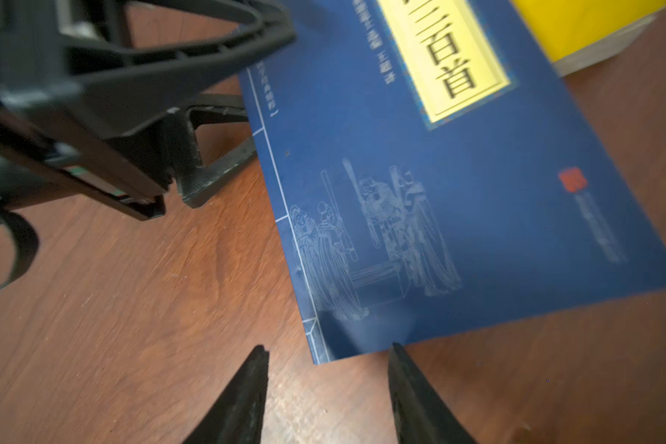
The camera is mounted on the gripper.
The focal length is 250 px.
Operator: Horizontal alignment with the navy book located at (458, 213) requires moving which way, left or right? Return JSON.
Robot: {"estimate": "right"}
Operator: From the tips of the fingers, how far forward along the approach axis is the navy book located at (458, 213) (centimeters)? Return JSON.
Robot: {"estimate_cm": 2.5}
